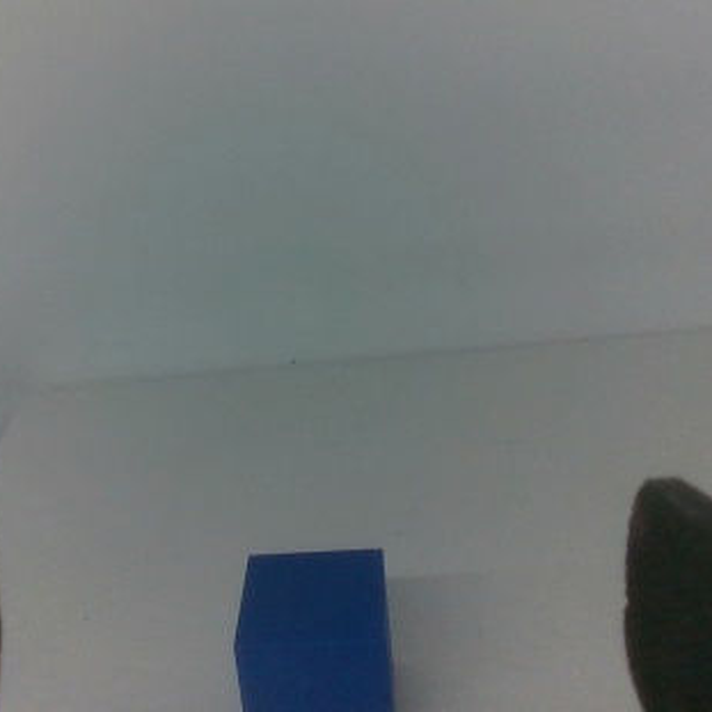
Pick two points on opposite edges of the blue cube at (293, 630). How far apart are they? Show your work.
Actual size: about 5.0 cm
Edges: (236, 630), (388, 630)
Size in pixels = 388 - 236 = 152 px
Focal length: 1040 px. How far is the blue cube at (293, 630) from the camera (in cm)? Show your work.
Distance from the camera = focal length * actual size / size in pixels = 1040 * 5.0 / 152 = 34.2 cm
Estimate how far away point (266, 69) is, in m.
0.581
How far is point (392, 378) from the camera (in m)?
0.620
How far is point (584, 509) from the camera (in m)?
0.476
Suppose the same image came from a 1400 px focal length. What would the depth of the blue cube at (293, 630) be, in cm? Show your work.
Distance from the camera = focal length * actual size / size in pixels = 1400 * 5.0 / 152 = 46.1 cm
